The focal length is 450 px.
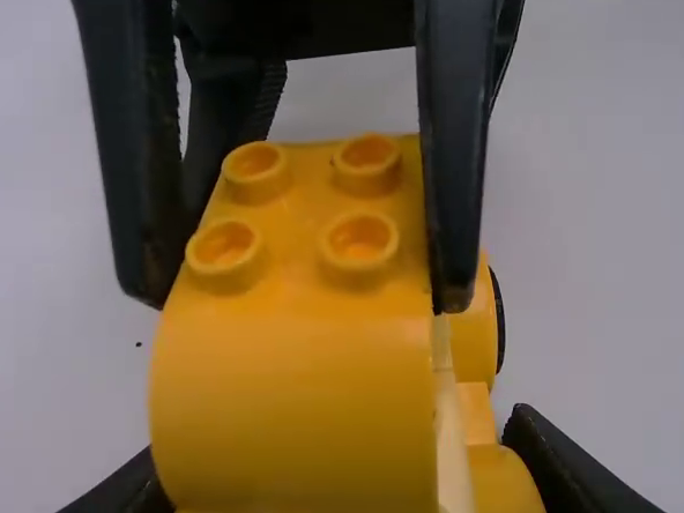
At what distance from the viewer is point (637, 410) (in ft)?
0.338

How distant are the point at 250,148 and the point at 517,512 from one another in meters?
0.066

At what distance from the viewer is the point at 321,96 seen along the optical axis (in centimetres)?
19.2

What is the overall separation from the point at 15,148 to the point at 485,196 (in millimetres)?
181

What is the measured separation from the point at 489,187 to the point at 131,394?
125 mm

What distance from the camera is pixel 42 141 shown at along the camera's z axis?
7.22 inches

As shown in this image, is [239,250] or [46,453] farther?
[46,453]

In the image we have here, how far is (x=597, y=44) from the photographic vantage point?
0.209 m

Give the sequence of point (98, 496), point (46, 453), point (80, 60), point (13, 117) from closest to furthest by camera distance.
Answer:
1. point (98, 496)
2. point (46, 453)
3. point (13, 117)
4. point (80, 60)

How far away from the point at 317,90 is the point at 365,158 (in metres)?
0.138

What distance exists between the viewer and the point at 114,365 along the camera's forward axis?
0.119 m

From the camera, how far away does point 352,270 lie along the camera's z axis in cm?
5.4

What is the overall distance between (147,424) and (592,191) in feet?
0.495

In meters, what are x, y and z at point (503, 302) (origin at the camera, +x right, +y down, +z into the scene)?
(0.045, 0.013, 0.123)

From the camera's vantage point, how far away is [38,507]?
98 mm

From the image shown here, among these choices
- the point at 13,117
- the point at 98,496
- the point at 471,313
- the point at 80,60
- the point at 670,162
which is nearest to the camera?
the point at 98,496

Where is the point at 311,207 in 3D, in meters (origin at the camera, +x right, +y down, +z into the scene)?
(-0.004, -0.007, 0.066)

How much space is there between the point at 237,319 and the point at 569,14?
0.255 meters

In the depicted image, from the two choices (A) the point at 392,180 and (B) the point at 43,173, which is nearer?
(A) the point at 392,180

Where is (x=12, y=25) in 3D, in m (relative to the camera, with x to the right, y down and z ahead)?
(-0.178, -0.125, 0.252)

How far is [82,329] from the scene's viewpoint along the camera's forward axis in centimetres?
12.6

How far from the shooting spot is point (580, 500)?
5.8cm

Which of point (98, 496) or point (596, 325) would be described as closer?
point (98, 496)
